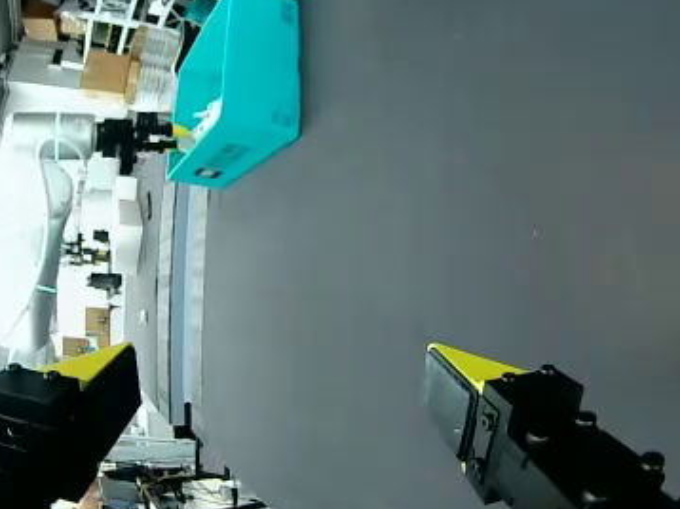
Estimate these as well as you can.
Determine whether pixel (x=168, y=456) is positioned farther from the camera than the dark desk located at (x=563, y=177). Yes
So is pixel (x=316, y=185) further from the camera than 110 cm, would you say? No
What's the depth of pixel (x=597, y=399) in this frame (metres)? 0.245
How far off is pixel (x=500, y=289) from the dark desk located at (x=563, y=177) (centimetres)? 10.9
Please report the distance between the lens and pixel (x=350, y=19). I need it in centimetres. 52.1
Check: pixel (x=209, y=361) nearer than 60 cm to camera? No
